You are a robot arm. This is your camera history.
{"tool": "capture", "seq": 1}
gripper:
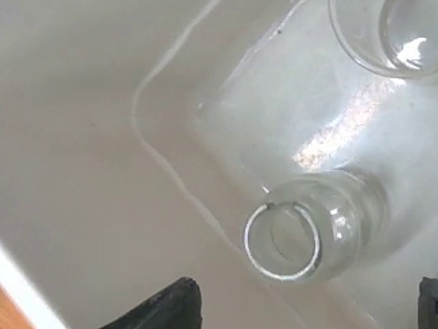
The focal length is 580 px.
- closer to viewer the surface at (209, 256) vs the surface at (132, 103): the surface at (209, 256)
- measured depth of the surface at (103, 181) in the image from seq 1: 23.9 centimeters
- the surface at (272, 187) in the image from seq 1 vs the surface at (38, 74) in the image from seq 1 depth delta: 7.2 centimeters
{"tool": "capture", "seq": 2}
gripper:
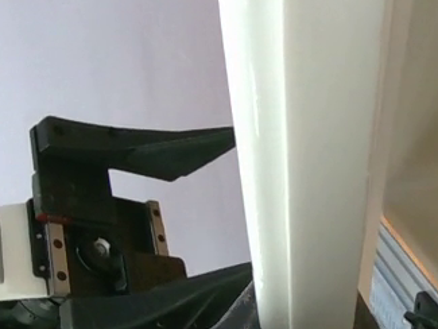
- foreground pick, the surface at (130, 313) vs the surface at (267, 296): the surface at (267, 296)
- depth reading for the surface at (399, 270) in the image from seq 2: 69.2 centimeters
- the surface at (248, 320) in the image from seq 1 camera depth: 23.3 centimeters
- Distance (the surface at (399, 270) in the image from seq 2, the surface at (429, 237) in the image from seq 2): 38.7 centimeters
